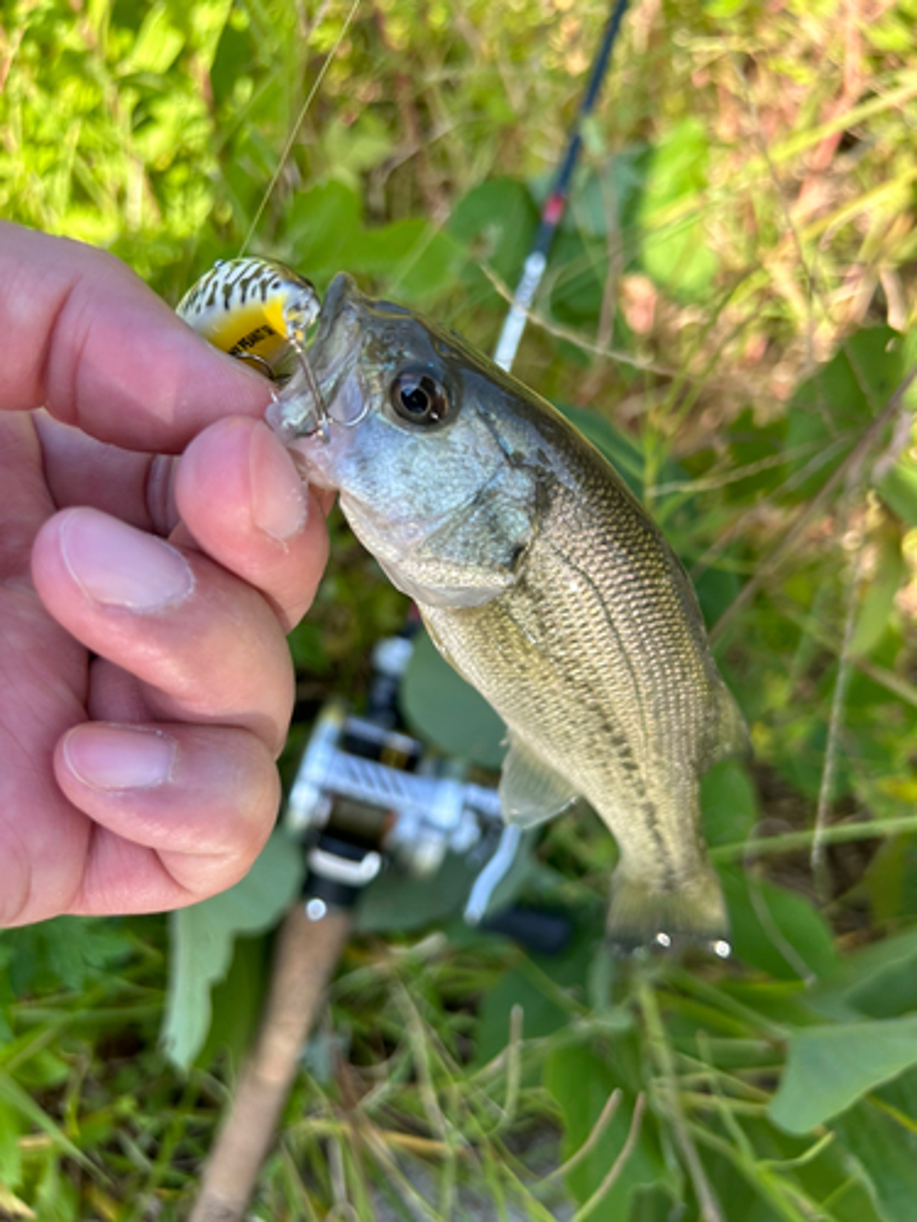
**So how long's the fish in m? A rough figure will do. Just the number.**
0.13

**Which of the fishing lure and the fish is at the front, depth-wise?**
fishing lure

